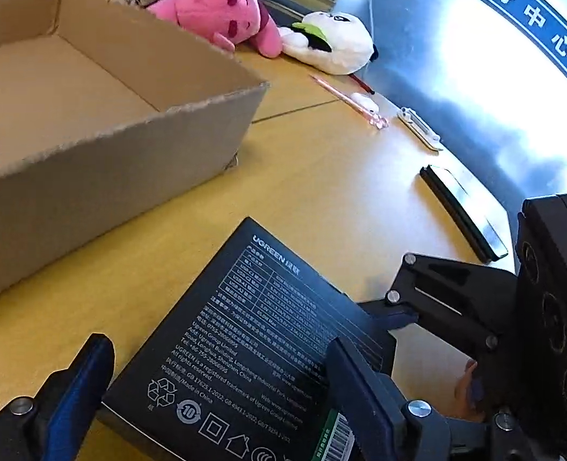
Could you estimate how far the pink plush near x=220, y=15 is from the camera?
roughly 0.395 meters

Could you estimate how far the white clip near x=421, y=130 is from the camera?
roughly 0.576 meters

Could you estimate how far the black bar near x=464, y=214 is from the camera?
roughly 0.389 meters

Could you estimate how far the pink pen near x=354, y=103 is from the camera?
roughly 0.495 meters

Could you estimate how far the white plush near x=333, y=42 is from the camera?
roughly 0.516 meters

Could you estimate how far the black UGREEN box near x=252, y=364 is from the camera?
roughly 0.103 meters

